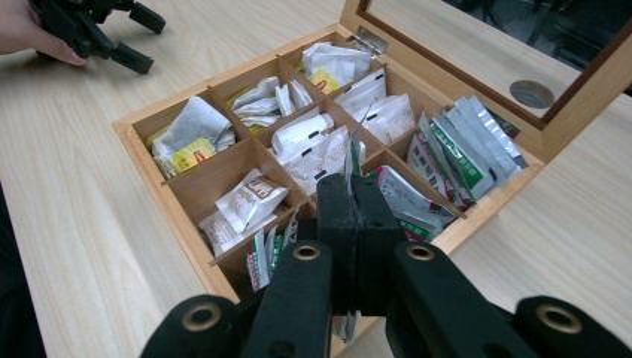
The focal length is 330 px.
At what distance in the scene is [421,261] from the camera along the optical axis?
68 millimetres

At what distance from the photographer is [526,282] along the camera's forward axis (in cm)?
25.4

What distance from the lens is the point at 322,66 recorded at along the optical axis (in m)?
0.30

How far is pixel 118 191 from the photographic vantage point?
30.1 centimetres

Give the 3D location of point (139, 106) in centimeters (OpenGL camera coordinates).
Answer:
(-20.0, 8.2, -36.5)

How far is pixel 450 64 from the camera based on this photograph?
0.26m

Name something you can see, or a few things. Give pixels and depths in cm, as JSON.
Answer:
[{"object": "box", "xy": [179, 227], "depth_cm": 19.9}]

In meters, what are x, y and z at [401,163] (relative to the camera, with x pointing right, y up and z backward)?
(0.060, 0.011, -0.226)

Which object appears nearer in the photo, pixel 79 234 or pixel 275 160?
pixel 275 160

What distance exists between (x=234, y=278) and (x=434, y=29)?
294 millimetres

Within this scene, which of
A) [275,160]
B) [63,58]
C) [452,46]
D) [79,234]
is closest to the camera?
[275,160]

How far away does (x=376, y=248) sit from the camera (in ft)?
0.26

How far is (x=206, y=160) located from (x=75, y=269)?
0.15 meters

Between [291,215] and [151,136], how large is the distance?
0.15 meters

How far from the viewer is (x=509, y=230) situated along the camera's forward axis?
0.916 ft

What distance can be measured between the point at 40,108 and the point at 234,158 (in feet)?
0.93

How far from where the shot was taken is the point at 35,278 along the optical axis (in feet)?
0.84
